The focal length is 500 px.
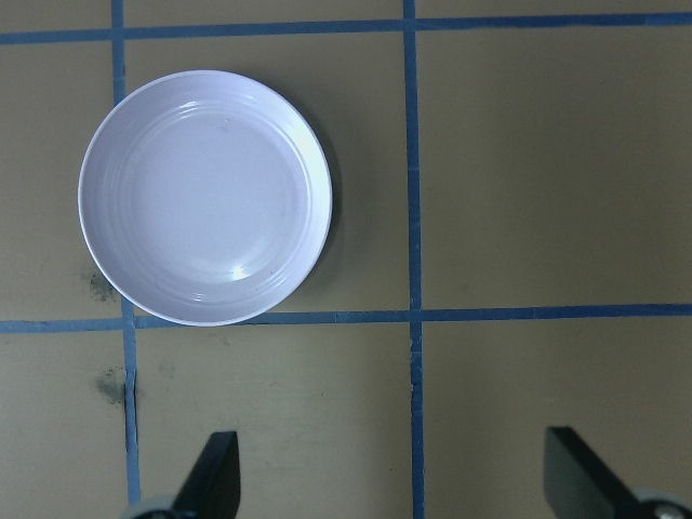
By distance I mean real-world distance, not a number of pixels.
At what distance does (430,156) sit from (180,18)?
23.5 centimetres

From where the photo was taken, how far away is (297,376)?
41.6cm

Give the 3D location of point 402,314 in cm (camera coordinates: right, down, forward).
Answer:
(4.2, 4.8, 41.3)

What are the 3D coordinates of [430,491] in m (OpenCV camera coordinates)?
(0.066, 0.196, 0.417)

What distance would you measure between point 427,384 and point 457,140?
20.3cm

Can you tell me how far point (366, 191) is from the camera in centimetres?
41.1

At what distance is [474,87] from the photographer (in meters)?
0.407

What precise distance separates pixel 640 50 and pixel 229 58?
0.335 meters

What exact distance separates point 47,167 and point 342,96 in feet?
0.826

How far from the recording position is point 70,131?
41.3cm

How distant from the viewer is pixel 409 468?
1.368ft

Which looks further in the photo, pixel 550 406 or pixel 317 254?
pixel 550 406

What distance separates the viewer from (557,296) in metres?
0.411

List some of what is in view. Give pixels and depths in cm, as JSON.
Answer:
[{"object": "lavender plate", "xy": [205, 199], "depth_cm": 41.0}]

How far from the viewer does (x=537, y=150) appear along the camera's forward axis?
0.408 m

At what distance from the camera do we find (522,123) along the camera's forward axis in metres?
0.408
